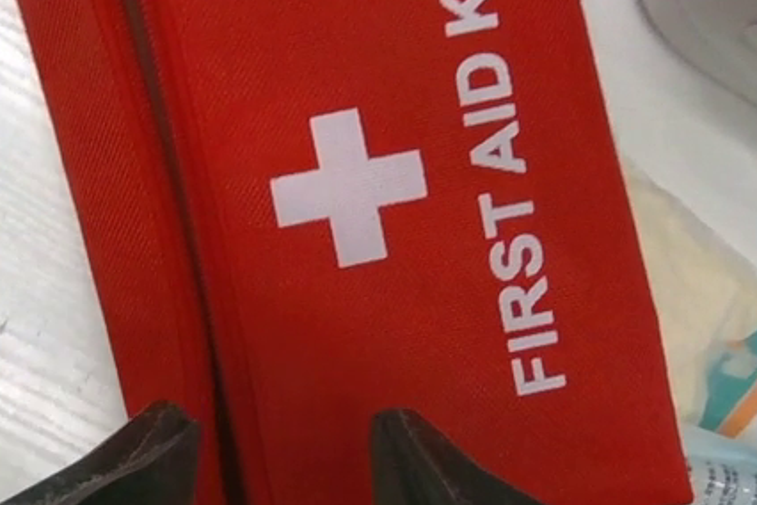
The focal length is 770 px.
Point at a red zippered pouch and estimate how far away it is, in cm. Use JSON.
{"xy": [318, 75], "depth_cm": 17.7}
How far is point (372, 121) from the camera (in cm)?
17.9
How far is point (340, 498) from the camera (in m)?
0.189
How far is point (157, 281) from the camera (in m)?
0.186
